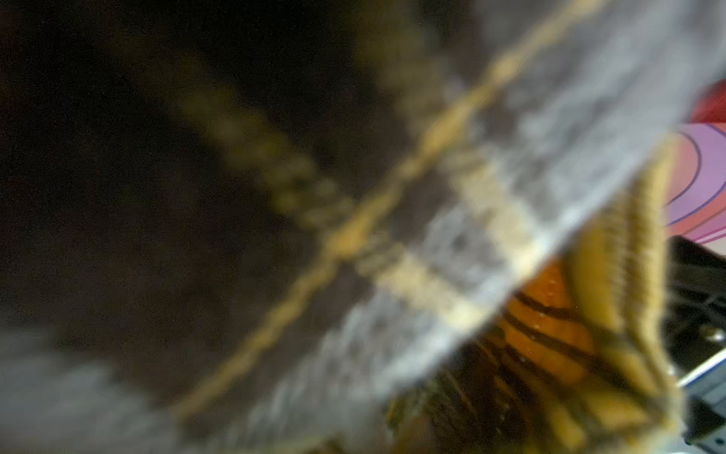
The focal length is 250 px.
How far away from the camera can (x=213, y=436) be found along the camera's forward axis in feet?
0.202

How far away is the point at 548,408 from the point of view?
0.232 ft

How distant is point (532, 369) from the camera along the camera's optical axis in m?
0.142

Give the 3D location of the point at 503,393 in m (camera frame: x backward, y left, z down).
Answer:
(-0.184, -0.101, 0.115)

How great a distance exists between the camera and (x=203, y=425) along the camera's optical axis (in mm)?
60

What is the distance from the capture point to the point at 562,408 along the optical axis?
6.6 cm

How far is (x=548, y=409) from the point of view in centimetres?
7.0

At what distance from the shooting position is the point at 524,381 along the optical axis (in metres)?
0.081

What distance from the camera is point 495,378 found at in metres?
0.191

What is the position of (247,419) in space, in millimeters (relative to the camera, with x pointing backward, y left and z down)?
(-65, 30, 47)

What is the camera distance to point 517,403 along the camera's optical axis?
85mm

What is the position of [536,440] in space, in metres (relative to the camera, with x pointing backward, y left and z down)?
(-0.078, -0.053, 0.063)
